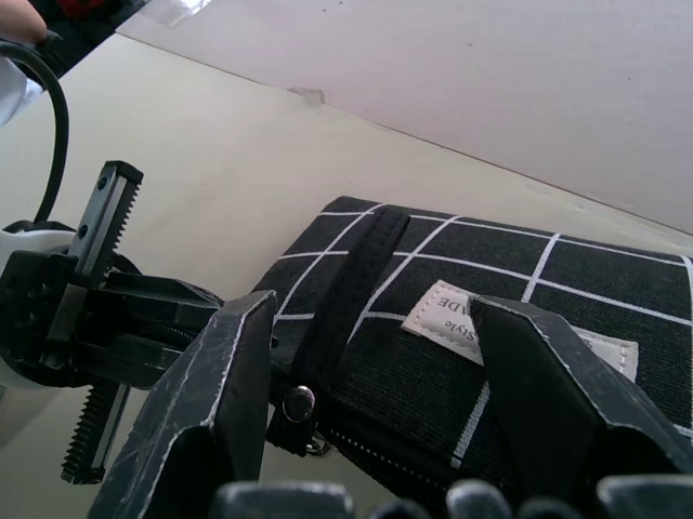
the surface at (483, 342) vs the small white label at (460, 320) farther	the small white label at (460, 320)
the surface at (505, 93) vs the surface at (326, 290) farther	the surface at (505, 93)
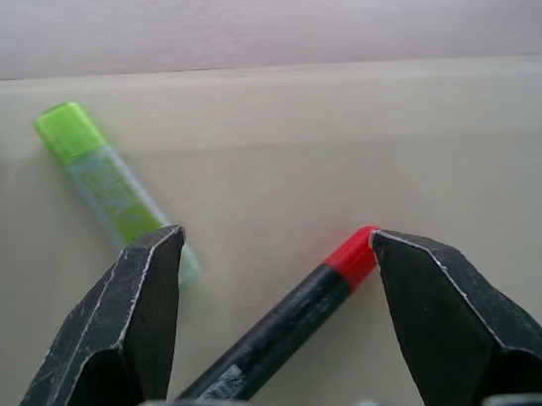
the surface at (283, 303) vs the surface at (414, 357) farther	the surface at (283, 303)
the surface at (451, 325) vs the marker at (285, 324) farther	the marker at (285, 324)
